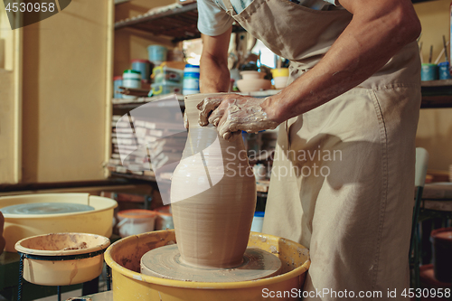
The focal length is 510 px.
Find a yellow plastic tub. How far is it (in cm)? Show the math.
Pixel: (202, 291)
Edge pixels: (113, 271), (305, 273)
Span in pixels = sqrt((305 - 113)^2 + (273 - 271)^2) = 192 px
Actual span ≈ 37.8 cm
Distance from the camera = focal length * actual span / span in pixels = 510 * 37.8 / 192 = 100.4 cm
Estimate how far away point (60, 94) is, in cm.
277.1
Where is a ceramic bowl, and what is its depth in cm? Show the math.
Pixel: (253, 85)
Edge pixels: (237, 86), (270, 84)
Span in pixels = sqrt((270 - 237)^2 + (86 - 84)^2) = 33 px
Actual span ≈ 15.4 cm
Distance from the camera = focal length * actual span / span in pixels = 510 * 15.4 / 33 = 238.0 cm
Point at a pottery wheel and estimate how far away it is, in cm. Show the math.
Pixel: (188, 273)
Edge pixels: (141, 266), (280, 268)
Span in pixels = sqrt((280 - 141)^2 + (268 - 266)^2) = 139 px
Actual span ≈ 30.0 cm
Distance from the camera = focal length * actual span / span in pixels = 510 * 30.0 / 139 = 110.1 cm
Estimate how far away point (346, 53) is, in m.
0.916
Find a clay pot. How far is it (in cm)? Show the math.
Pixel: (212, 195)
Edge pixels: (205, 94), (216, 266)
Span in pixels = sqrt((216 - 205)^2 + (266 - 94)^2) = 172 px
Actual span ≈ 36.6 cm
Distance from the camera = focal length * actual span / span in pixels = 510 * 36.6 / 172 = 108.5 cm
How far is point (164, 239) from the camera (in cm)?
131.1
